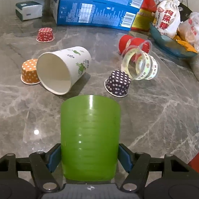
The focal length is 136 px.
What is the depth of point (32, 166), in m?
0.078
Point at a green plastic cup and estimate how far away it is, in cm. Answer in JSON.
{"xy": [90, 137], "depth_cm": 11.5}
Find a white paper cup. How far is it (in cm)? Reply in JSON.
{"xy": [60, 70], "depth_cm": 18.0}
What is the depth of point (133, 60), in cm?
28.4
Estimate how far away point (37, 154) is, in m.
0.096
